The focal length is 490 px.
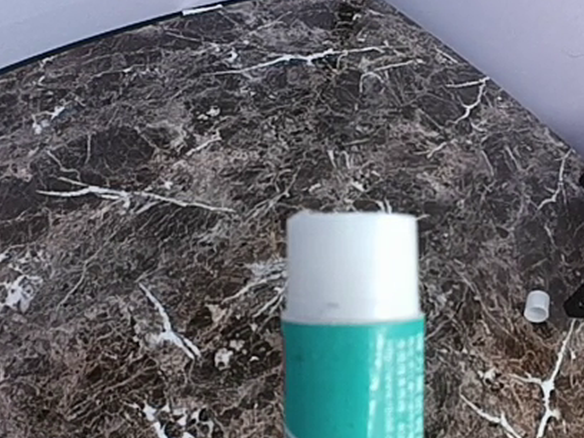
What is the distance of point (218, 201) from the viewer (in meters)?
0.422

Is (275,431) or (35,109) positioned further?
(35,109)

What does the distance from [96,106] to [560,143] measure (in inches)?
24.93

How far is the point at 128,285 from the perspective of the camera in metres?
0.352

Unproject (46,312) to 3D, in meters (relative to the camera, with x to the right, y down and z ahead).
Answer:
(-0.177, 0.067, 0.320)

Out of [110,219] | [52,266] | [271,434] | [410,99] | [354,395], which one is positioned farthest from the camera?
[410,99]

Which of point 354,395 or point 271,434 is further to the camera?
point 271,434

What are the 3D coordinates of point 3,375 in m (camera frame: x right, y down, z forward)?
(-0.197, 0.105, 0.284)

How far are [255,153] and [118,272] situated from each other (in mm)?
180

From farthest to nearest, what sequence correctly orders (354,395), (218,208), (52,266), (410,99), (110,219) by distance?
(410,99), (218,208), (110,219), (52,266), (354,395)

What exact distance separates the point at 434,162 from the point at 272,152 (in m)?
0.190

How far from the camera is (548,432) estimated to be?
359mm

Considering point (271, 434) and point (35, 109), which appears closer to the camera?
point (271, 434)

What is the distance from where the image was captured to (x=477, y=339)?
1.326ft

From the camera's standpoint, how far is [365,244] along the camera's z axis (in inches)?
2.86

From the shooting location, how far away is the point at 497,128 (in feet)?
2.060

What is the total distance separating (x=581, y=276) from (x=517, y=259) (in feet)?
0.320

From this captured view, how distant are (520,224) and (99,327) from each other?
0.444 metres

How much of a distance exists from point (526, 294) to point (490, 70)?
19.04 inches

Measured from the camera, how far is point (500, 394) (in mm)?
375

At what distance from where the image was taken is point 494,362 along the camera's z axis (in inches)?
15.47

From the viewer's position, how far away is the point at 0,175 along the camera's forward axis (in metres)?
0.374

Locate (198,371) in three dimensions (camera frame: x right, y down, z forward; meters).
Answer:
(-0.066, 0.105, 0.328)
